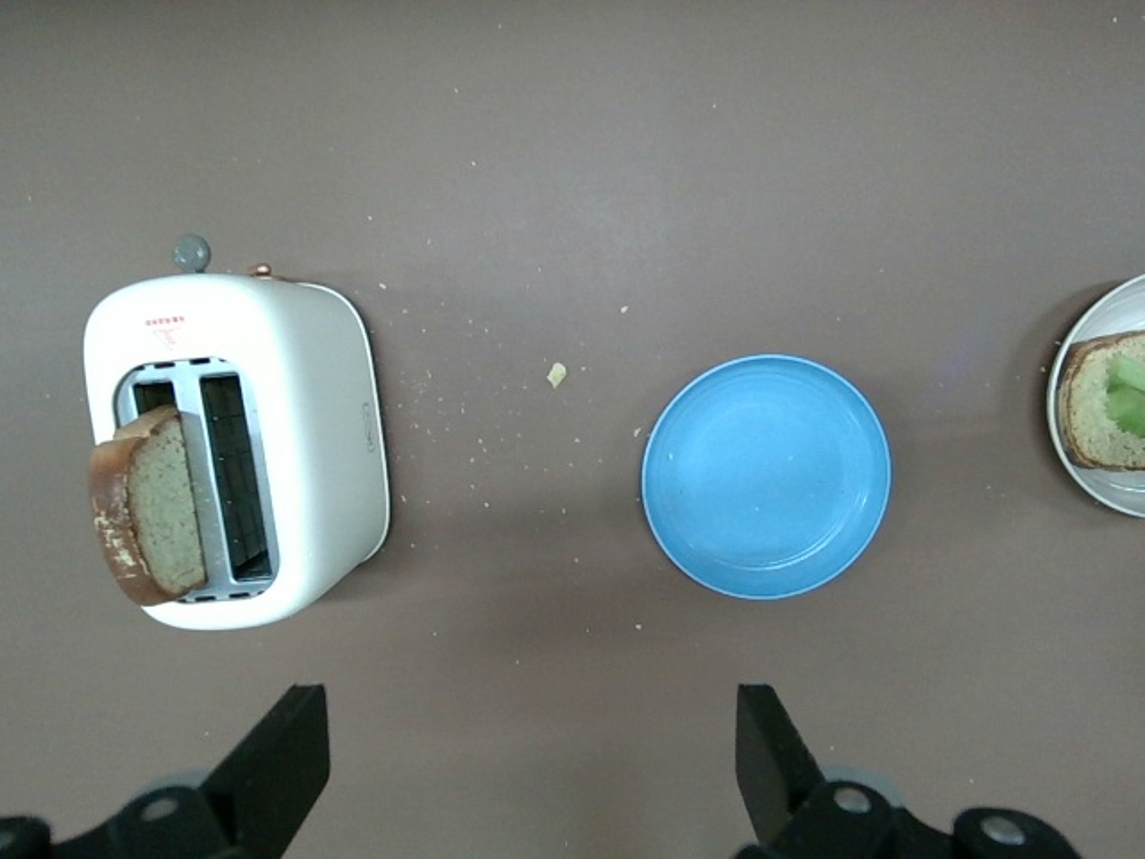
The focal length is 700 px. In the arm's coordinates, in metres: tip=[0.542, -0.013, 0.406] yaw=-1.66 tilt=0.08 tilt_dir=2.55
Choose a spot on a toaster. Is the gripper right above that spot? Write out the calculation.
Toaster: at (260, 357)
Going straight down, the gripper lands at: (585, 433)
Gap right in the image ~ -0.186 m
Gap up in the image ~ 0.073 m
Image right, in the arm's axes = (cos(yaw), sin(yaw)) = (cos(-1.66), sin(-1.66)) = (-0.089, -0.996)
Image up, in the arm's axes = (-sin(yaw), cos(yaw)) = (0.996, -0.089)
Move = gap right * image right + gap up * image up = -0.186 * (-0.089, -0.996) + 0.073 * (0.996, -0.089) = (0.089, 0.179) m
Goal = tip + move = (0.542, -0.013) + (0.089, 0.179) = (0.631, 0.166) m
Length of the move = sqrt(0.089**2 + 0.179**2) = 0.200 m
Lined up (within 0.02 m)? 0.200 >= 0.02, so no
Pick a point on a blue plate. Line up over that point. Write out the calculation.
Blue plate: at (764, 457)
Going straight down, the gripper lands at: (585, 433)
Gap right in the image ~ 0.146 m
Gap up in the image ~ -0.021 m
Image right, in the arm's axes = (cos(yaw), sin(yaw)) = (cos(-1.66), sin(-1.66)) = (-0.089, -0.996)
Image up, in the arm's axes = (-sin(yaw), cos(yaw)) = (0.996, -0.089)
Move = gap right * image right + gap up * image up = 0.146 * (-0.089, -0.996) + (-0.021) * (0.996, -0.089) = (-0.034, -0.144) m
Goal = tip + move = (0.542, -0.013) + (-0.034, -0.144) = (0.508, -0.157) m
Length of the move = sqrt((-0.034)**2 + (-0.144)**2) = 0.148 m
Lined up already (within 0.02 m)? 0.148 >= 0.02, so no
